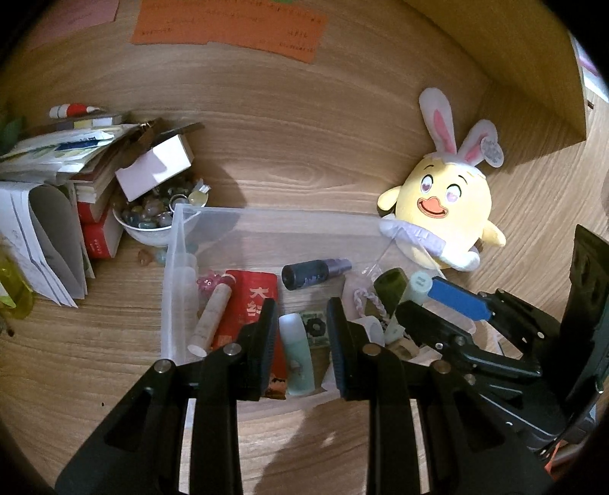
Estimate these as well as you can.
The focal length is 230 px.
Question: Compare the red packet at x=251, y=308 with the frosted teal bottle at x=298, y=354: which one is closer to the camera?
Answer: frosted teal bottle

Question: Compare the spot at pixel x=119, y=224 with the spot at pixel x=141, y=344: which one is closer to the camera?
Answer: spot at pixel x=141, y=344

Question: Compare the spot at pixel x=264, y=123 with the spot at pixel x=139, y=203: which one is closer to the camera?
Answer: spot at pixel x=139, y=203

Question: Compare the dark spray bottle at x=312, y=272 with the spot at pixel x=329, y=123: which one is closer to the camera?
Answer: dark spray bottle at x=312, y=272

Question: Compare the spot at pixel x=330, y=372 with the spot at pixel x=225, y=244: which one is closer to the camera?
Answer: spot at pixel x=330, y=372

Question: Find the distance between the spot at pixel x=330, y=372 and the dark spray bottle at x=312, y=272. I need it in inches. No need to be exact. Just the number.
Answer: 4

